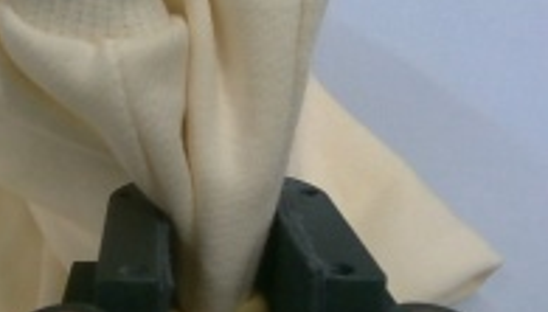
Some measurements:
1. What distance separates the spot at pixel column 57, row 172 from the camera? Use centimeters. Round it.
10 centimeters.
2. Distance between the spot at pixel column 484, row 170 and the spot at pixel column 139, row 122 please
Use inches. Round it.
6 inches.
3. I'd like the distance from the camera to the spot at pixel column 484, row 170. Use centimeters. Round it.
20 centimeters.
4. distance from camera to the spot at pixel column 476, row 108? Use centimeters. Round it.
22 centimeters.
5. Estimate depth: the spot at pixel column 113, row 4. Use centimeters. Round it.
8 centimeters.
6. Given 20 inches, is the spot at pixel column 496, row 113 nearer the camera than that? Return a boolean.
True
